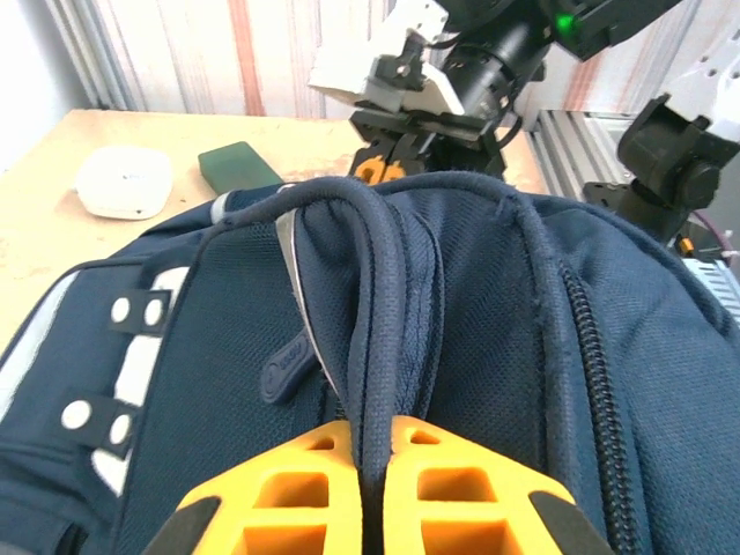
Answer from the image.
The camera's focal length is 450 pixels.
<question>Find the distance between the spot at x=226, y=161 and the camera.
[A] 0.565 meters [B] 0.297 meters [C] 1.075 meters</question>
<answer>A</answer>
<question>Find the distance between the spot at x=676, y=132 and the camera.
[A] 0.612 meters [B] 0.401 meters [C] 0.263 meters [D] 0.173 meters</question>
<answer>B</answer>
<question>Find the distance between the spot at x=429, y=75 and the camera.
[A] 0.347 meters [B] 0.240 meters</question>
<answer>B</answer>
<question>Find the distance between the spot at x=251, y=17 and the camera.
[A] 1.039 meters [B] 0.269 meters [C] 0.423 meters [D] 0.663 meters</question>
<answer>D</answer>
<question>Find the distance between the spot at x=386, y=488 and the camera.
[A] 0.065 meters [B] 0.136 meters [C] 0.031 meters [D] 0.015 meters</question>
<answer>A</answer>
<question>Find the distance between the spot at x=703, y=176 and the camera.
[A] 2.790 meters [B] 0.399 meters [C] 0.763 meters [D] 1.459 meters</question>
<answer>B</answer>
